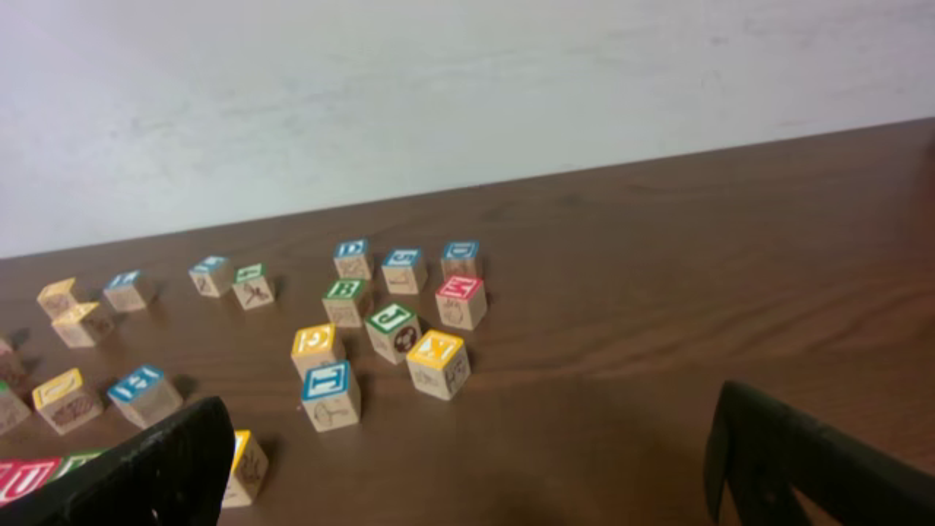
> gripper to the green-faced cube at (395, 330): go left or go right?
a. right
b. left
b
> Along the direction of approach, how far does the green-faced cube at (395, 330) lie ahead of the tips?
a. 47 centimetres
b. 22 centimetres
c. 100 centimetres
b
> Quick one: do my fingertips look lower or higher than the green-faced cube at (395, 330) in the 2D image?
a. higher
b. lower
b
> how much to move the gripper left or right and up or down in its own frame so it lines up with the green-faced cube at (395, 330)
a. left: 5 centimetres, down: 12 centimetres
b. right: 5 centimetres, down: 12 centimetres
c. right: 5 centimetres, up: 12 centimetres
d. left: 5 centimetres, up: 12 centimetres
a
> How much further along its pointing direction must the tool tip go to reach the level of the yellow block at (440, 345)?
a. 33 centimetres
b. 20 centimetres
b
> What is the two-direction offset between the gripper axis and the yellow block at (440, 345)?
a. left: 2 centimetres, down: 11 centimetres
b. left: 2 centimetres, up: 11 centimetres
a
